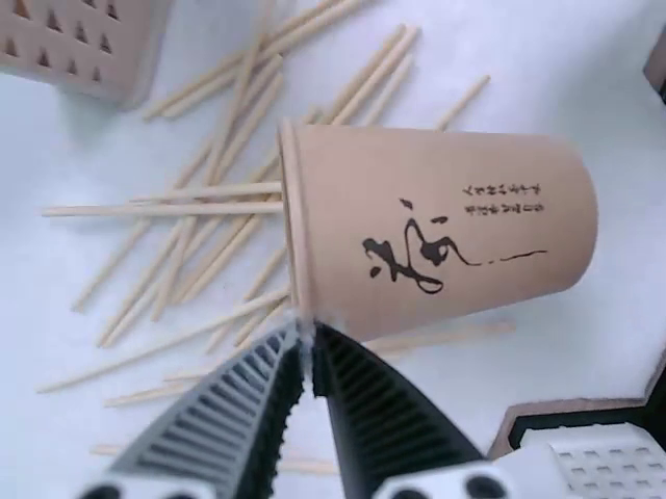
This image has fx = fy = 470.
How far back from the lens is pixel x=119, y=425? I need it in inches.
11.3 inches.
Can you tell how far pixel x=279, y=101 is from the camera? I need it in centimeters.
Pixel x=279, y=101 sits about 22.8 centimeters away.
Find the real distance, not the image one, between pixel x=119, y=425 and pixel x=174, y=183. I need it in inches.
Around 6.1 inches.
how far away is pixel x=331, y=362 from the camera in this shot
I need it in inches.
Maybe 4.6 inches.
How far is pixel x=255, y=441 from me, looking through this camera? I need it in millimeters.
About 91 millimeters.
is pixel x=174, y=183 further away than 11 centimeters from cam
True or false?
true
